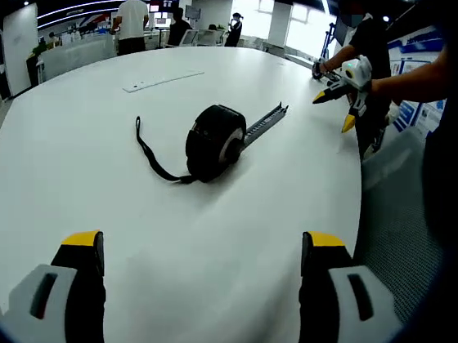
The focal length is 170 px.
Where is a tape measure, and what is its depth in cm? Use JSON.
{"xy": [218, 136], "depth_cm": 18.5}
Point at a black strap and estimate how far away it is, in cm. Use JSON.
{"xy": [186, 179], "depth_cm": 21.7}
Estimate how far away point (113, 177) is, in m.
0.206
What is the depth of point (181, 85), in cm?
46.6
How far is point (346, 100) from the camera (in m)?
0.801
